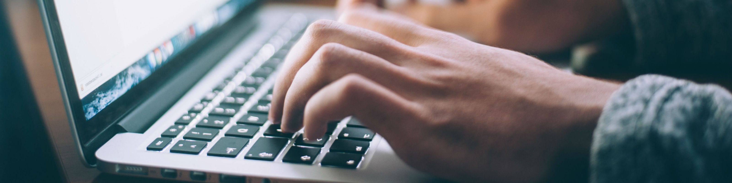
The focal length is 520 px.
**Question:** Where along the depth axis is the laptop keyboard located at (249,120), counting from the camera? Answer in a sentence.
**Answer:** Measured from the camera, the laptop keyboard located at (249,120) is 0.250 metres away.

